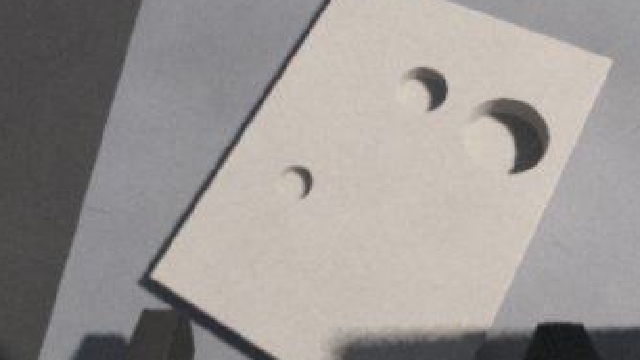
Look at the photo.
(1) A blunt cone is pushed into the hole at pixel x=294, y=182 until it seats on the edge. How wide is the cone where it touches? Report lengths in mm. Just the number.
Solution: 11
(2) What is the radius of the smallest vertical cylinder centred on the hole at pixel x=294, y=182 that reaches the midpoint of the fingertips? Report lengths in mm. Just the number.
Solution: 48
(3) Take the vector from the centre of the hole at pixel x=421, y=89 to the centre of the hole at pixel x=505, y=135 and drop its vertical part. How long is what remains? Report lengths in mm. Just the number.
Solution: 28
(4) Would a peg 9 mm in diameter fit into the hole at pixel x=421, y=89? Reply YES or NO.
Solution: YES.
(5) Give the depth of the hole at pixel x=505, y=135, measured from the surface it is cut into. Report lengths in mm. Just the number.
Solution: 10
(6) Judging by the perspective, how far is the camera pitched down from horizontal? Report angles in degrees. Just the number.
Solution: 68
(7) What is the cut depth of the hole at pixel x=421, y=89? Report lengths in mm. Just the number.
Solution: 7
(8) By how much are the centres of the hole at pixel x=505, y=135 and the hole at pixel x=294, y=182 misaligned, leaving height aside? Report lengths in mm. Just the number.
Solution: 62
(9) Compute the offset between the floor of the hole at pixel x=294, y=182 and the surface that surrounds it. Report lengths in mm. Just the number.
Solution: 4
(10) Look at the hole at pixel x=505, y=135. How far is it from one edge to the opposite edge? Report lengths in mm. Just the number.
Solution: 24
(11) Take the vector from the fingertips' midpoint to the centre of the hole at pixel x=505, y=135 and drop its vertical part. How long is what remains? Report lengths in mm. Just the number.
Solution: 68
